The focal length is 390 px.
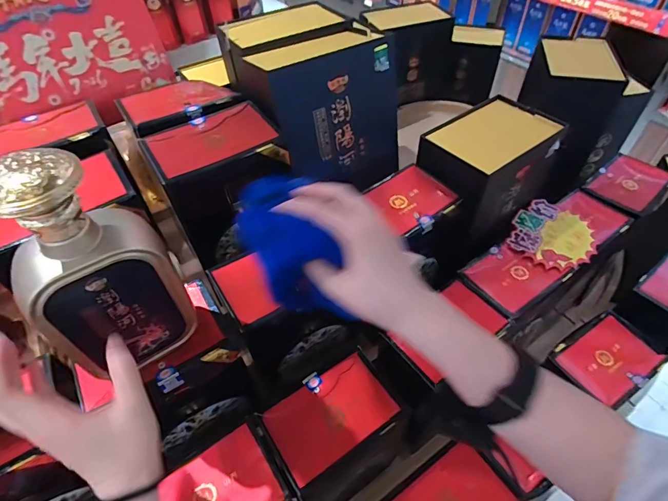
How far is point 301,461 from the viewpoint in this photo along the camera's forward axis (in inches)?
16.29

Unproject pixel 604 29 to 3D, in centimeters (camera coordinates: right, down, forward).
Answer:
(130.0, -106.1, 186.8)

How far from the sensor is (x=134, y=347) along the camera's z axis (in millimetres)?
362

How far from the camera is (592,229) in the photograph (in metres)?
0.613

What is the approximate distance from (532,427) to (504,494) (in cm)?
22.8

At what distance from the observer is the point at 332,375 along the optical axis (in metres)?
0.475

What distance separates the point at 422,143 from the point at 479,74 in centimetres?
62.2

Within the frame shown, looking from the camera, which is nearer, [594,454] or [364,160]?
[594,454]

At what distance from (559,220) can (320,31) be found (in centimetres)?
47.5

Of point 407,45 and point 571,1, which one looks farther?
point 571,1

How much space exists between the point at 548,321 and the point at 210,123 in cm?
73.3

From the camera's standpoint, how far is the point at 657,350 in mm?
586

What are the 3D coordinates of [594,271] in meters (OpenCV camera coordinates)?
(0.524, 0.043, 0.783)

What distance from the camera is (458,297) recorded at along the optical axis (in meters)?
0.555

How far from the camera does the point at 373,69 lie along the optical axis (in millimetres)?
511

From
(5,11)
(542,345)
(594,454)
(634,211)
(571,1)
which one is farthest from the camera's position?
(571,1)

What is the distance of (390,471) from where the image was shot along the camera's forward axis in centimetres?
62.0

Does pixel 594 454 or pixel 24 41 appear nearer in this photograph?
pixel 594 454

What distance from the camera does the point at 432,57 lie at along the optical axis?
0.908m

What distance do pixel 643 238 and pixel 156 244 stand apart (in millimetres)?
875

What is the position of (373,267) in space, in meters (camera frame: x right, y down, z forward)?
(0.032, 0.014, 0.316)

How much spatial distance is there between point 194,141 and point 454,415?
406 millimetres

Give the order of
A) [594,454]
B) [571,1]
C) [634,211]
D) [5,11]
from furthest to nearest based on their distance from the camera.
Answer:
[571,1]
[634,211]
[5,11]
[594,454]
